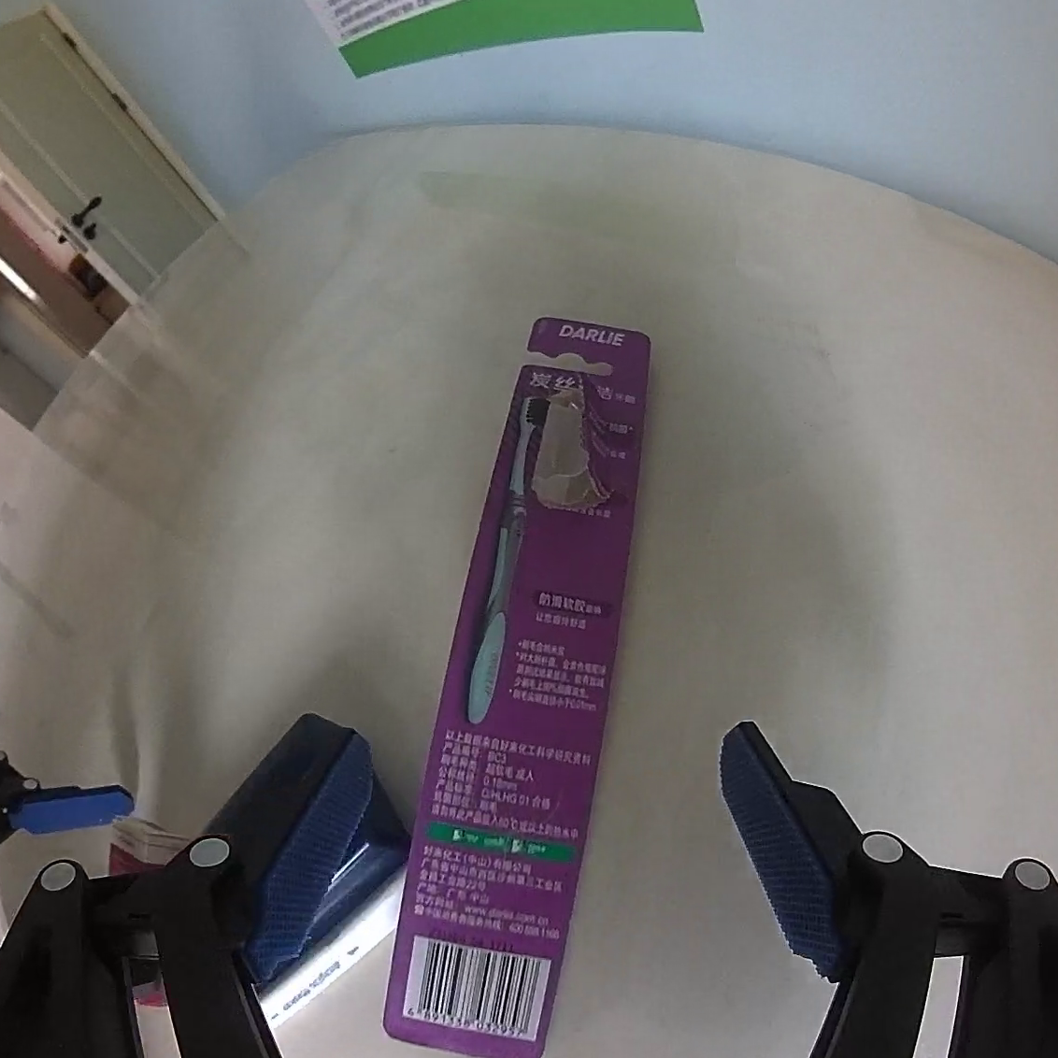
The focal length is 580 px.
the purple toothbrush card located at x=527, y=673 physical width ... 0.04 metres
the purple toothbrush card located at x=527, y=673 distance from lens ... 0.14 metres
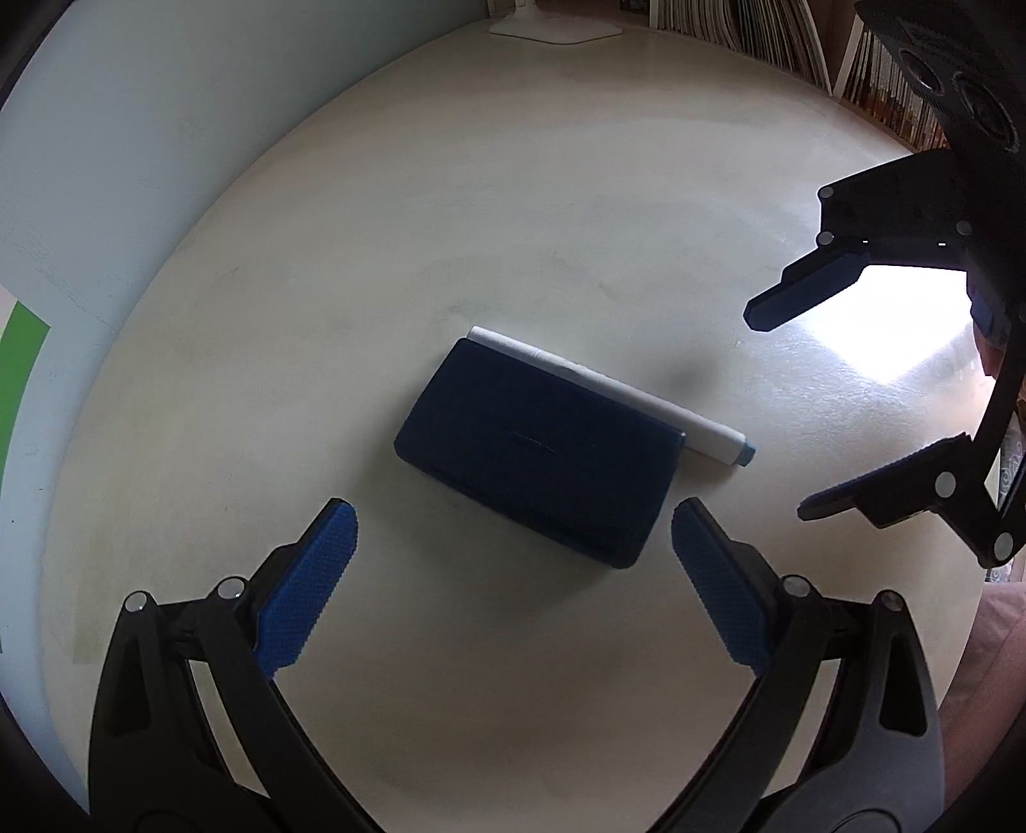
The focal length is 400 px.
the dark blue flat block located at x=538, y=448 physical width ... 0.05 metres
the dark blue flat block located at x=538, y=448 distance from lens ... 0.12 metres
